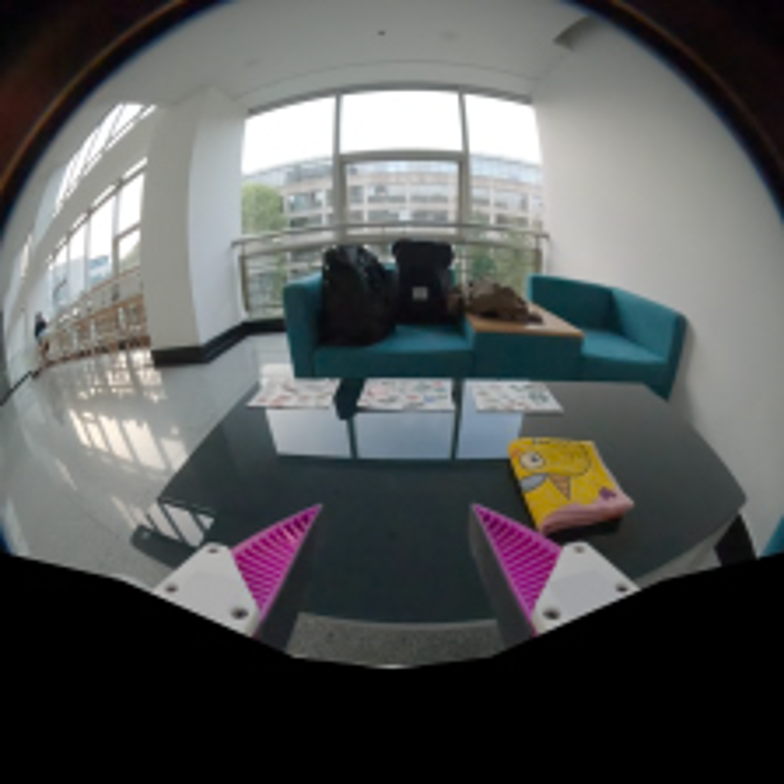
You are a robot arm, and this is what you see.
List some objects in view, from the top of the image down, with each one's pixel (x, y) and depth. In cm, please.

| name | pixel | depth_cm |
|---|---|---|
| black backpack | [425, 267] | 142.0 |
| black backpack | [358, 288] | 105.6 |
| brown bag | [484, 299] | 112.1 |
| teal sofa | [628, 337] | 136.5 |
| wooden side table | [547, 348] | 104.8 |
| teal sofa | [411, 351] | 109.9 |
| white printed paper sheet | [274, 390] | 75.1 |
| white printed paper sheet | [379, 393] | 72.0 |
| white printed paper sheet | [491, 397] | 69.7 |
| yellow picture book | [561, 484] | 38.7 |

